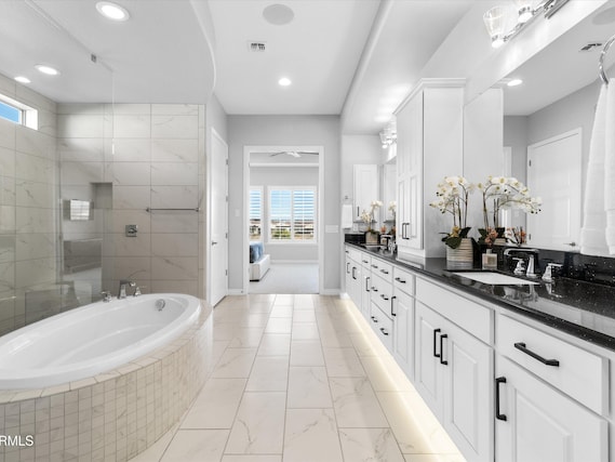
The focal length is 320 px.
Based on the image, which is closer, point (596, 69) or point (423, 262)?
point (596, 69)

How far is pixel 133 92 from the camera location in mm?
3322

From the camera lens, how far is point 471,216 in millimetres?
2384

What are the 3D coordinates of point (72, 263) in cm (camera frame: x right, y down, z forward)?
(-193, 27, 260)

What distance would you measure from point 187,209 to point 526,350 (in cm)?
355

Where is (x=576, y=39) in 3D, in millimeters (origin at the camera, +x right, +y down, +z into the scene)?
(1203, -857, 1460)

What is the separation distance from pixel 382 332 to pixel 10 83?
10.2ft

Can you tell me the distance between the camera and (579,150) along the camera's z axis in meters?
1.47

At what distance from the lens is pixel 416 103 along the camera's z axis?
2.55 metres

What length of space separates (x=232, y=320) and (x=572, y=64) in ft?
11.3

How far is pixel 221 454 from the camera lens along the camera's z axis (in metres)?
1.53

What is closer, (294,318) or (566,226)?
(566,226)

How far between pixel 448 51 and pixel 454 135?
0.66 meters

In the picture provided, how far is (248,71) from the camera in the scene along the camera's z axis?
143 inches

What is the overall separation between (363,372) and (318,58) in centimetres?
304

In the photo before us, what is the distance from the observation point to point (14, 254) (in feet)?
6.83

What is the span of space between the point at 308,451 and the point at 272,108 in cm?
428

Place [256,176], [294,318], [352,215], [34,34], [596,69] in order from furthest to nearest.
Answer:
[256,176]
[352,215]
[294,318]
[34,34]
[596,69]

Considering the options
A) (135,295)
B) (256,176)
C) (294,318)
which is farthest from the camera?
(256,176)

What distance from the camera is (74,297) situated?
2.58 metres

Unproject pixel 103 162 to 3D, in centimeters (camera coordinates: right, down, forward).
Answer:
(-187, -62, 290)

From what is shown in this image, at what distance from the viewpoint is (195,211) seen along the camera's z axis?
379 cm

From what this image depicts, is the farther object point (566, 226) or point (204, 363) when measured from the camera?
point (204, 363)
